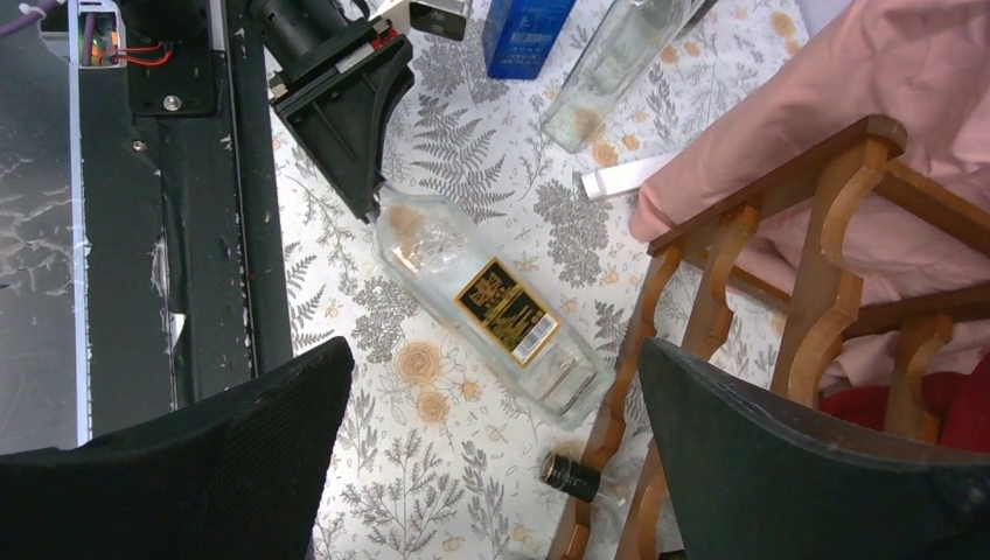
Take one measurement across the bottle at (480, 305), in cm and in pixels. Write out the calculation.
Physical span ≈ 5.8 cm
Edges: (455, 331), (513, 273)
Span in pixels = sqrt((513 - 455)^2 + (331 - 273)^2) = 82 px
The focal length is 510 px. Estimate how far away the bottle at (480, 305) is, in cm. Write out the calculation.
Distance = focal length * physical span / span in pixels = 510 * 5.8 / 82 = 36.1 cm
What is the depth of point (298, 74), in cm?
32.3
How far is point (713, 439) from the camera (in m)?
0.10
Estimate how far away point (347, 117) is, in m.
0.34
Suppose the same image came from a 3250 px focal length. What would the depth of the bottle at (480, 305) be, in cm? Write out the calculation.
Distance = focal length * physical span / span in pixels = 3250 * 5.8 / 82 = 229.9 cm
